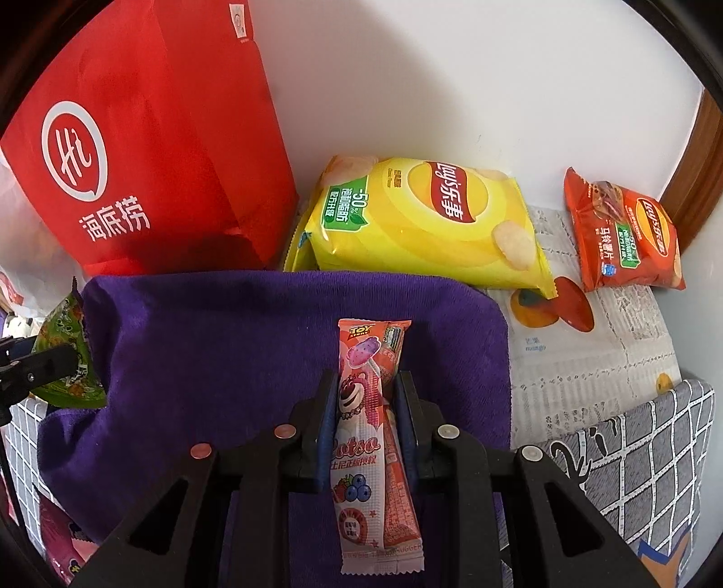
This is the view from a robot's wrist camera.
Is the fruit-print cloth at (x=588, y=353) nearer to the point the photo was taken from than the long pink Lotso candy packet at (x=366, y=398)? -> Nope.
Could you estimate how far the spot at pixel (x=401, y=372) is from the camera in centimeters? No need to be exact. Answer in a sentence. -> The spot at pixel (x=401, y=372) appears at a camera distance of 11 cm.
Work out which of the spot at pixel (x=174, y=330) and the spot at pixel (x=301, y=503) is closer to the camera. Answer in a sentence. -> Comparing how far the spot at pixel (x=174, y=330) and the spot at pixel (x=301, y=503) are from the camera, the nearer is the spot at pixel (x=301, y=503).
